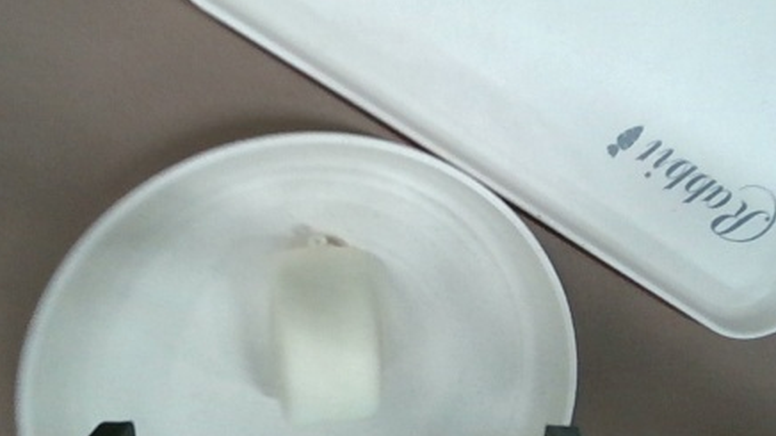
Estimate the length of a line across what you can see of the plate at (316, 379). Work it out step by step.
Actual size ~ 20.2 cm
Edges: (20, 379), (573, 379)
Size in the image = 573 - 20 = 553 px
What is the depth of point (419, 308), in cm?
27.2
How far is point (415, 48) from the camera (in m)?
0.25
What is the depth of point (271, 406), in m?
0.27
